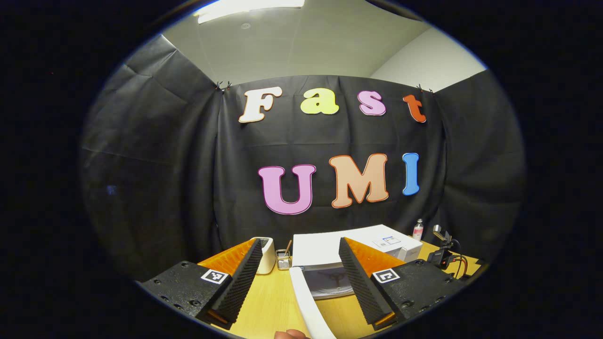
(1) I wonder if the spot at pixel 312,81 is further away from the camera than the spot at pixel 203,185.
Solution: Yes
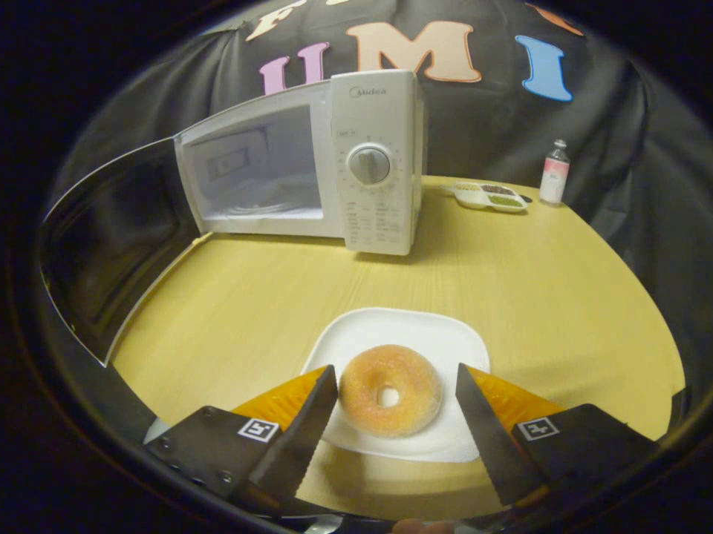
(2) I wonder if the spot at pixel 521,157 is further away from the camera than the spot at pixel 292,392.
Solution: Yes
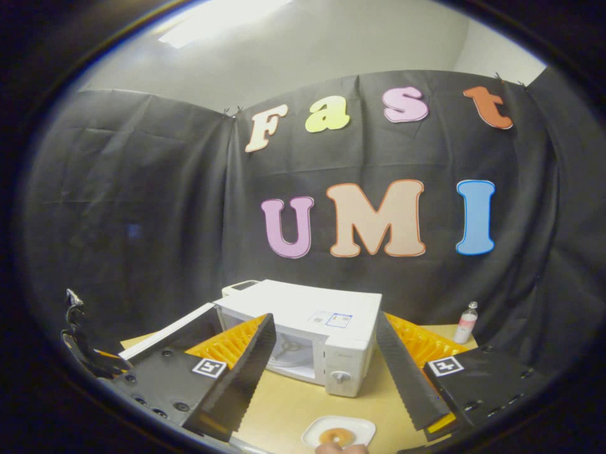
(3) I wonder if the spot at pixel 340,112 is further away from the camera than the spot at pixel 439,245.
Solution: Yes
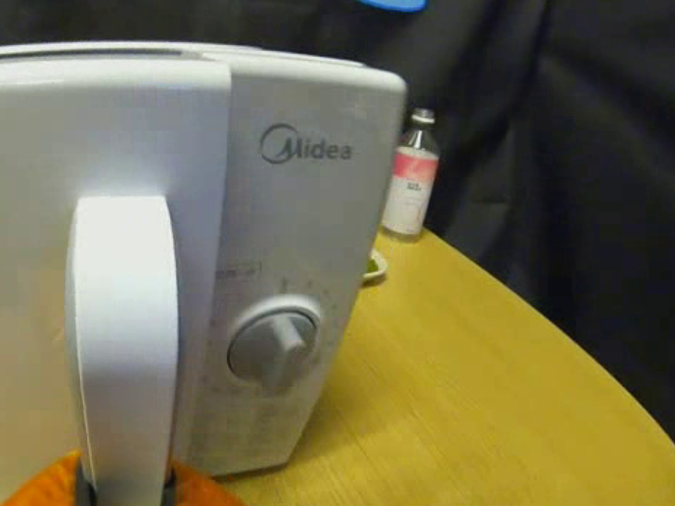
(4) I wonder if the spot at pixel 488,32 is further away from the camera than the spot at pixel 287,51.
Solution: Yes
